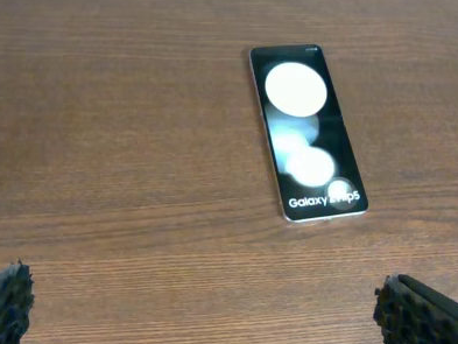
**Should the hand be moved left or right to match up with the phone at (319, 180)?**
right

**Estimate how much forward motion is left before the fingertips draw level with the phone. (in centimeters)**
19.9

